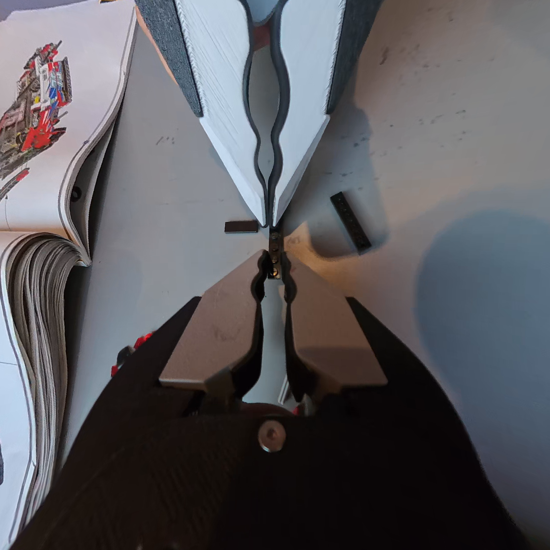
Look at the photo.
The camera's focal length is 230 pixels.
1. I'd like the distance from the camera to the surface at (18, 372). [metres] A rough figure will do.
0.15 m
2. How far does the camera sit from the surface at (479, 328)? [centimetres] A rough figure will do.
13 cm
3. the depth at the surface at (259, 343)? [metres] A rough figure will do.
0.08 m
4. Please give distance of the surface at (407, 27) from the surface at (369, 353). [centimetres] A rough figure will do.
22 cm
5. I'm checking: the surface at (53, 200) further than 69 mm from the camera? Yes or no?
yes
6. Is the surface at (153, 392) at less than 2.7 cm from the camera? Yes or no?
no
